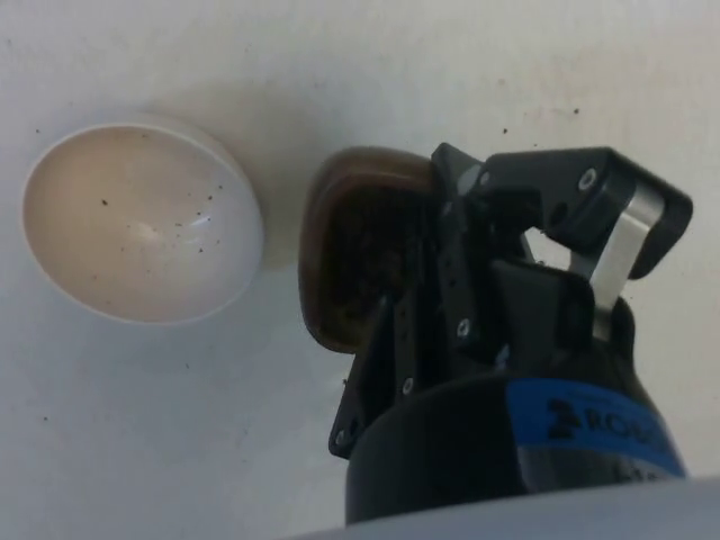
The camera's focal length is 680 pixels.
**Question:** How far off is point x=162, y=113 from whoever took this picture, in mm? Number only.
**Answer:** 366

**Question:** Let me know the depth of point x=226, y=214. (Unit: mm) Number only.
**Answer:** 395

**Question:** Estimate how far from the lens point x=82, y=149 is. (Unit: mm) Number only.
**Answer:** 346

**Question:** Quick check: how far is point x=595, y=47 from point x=187, y=252, in mm? Number only.
**Answer:** 252

**Question:** Give the depth of point x=187, y=252 relative to the camera. (Unit: mm) Number only.
**Answer:** 405

